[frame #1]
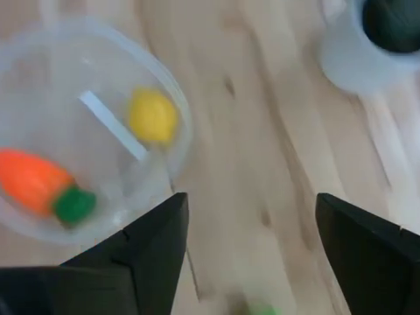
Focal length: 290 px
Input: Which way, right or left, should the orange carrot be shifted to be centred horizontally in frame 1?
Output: Right
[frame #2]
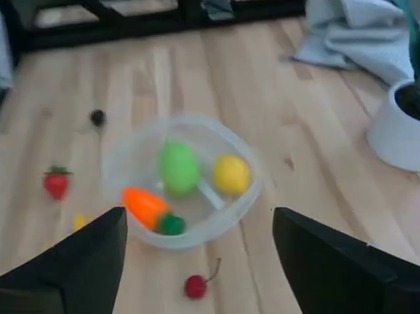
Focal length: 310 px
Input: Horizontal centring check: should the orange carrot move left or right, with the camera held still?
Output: Right
